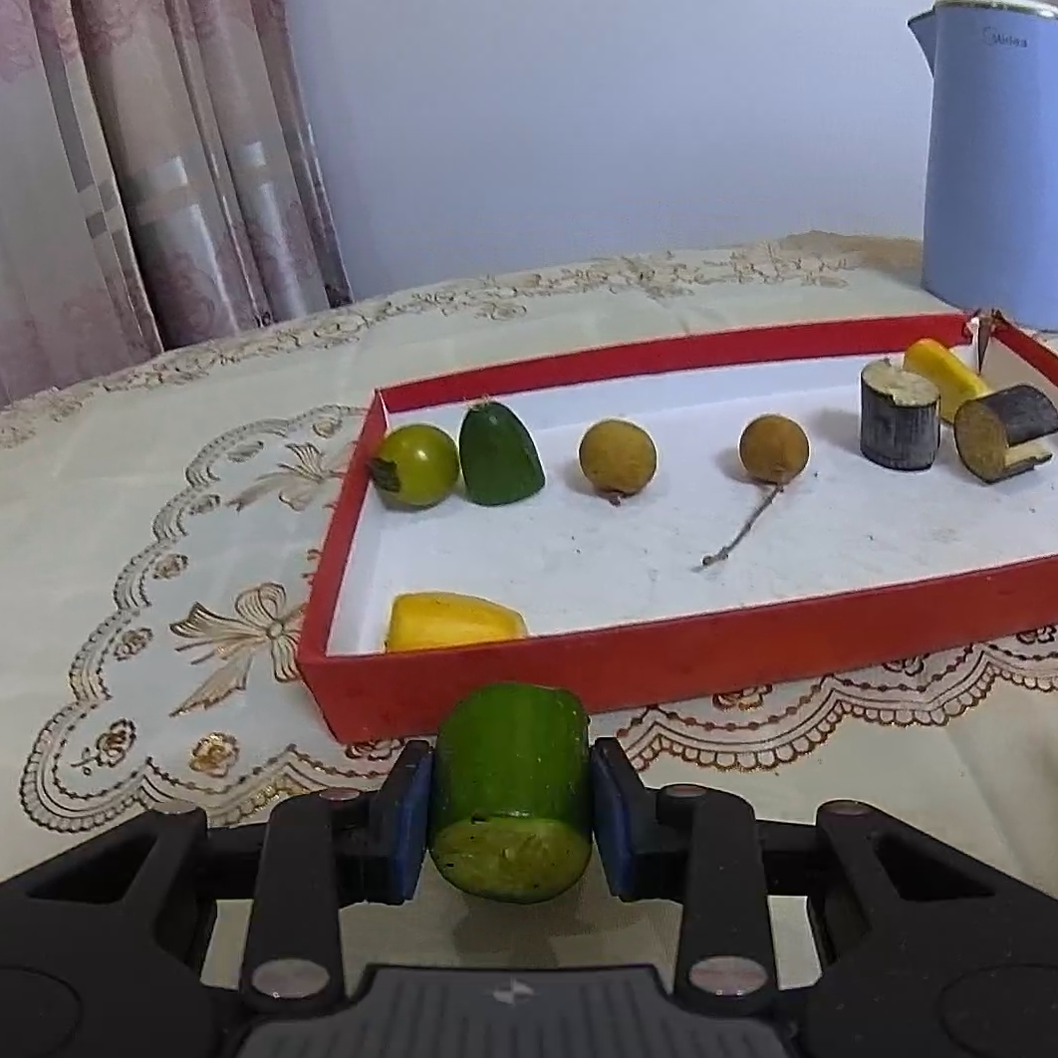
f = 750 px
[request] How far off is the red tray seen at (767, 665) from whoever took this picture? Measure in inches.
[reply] About 7.7 inches
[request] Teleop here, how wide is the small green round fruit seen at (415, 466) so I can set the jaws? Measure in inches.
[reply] About 1.4 inches
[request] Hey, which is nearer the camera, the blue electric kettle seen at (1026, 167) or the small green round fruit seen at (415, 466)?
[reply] The small green round fruit
